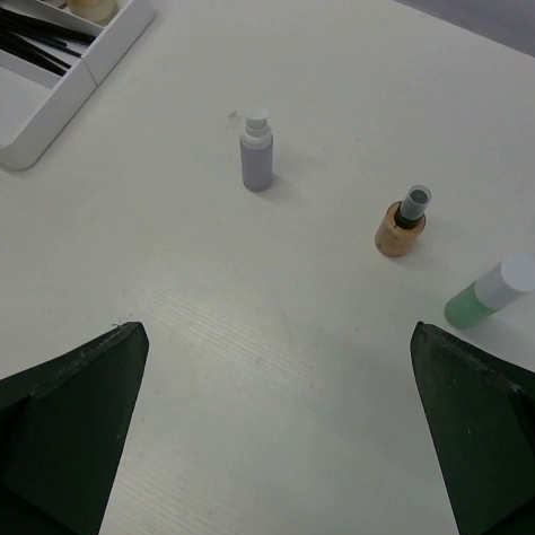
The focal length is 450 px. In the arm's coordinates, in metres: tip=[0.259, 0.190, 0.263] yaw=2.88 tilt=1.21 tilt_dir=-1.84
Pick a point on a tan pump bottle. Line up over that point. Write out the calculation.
Tan pump bottle: at (402, 226)
Going straight down, the gripper lands at: (277, 396)
Gap right in the picture ≈ 0.111 m
Gap up in the picture ≈ 0.139 m
Picture right, in the arm's axes = (cos(yaw), sin(yaw)) = (cos(2.88), sin(2.88)) = (-0.966, 0.259)
Picture up, in the arm's axes = (-sin(yaw), cos(yaw)) = (-0.259, -0.966)
Move = gap right × picture right + gap up × picture up = 0.111 × (-0.966, 0.259) + 0.139 × (-0.259, -0.966) = (-0.143, -0.106) m
Goal = tip + move = (0.259, 0.190) + (-0.143, -0.106) = (0.116, 0.084) m
Length of the move = √((-0.143)² + (-0.106)²) = 0.178 m
Lined up already (within 0.02 m)? 0.178 ≥ 0.02, so no
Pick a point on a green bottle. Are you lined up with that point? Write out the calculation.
Green bottle: at (489, 292)
Going straight down, the gripper lands at: (277, 396)
Gap right in the picture ≈ 0.163 m
Gap up in the picture ≈ 0.068 m
Picture right, in the arm's axes = (cos(yaw), sin(yaw)) = (cos(2.88), sin(2.88)) = (-0.966, 0.259)
Picture up, in the arm's axes = (-sin(yaw), cos(yaw)) = (-0.259, -0.966)
Move = gap right × picture right + gap up × picture up = 0.163 × (-0.966, 0.259) + 0.068 × (-0.259, -0.966) = (-0.175, -0.023) m
Goal = tip + move = (0.259, 0.190) + (-0.175, -0.023) = (0.084, 0.167) m
Length of the move = √((-0.175)² + (-0.023)²) = 0.177 m
Lined up (within 0.02 m)? 0.177 ≥ 0.02, so no
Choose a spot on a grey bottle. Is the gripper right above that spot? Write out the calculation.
Grey bottle: at (257, 151)
Going straight down, the gripper lands at: (277, 396)
Gap right in the picture ≈ -0.016 m
Gap up in the picture ≈ 0.205 m
Picture right, in the arm's axes = (cos(yaw), sin(yaw)) = (cos(2.88), sin(2.88)) = (-0.966, 0.259)
Picture up, in the arm's axes = (-sin(yaw), cos(yaw)) = (-0.259, -0.966)
Move = gap right × picture right + gap up × picture up = -0.016 × (-0.966, 0.259) + 0.205 × (-0.259, -0.966) = (-0.038, -0.202) m
Goal = tip + move = (0.259, 0.190) + (-0.038, -0.202) = (0.221, -0.012) m
Length of the move = √((-0.038)² + (-0.202)²) = 0.206 m
Lined up (within 0.02 m)? 0.206 ≥ 0.02, so no
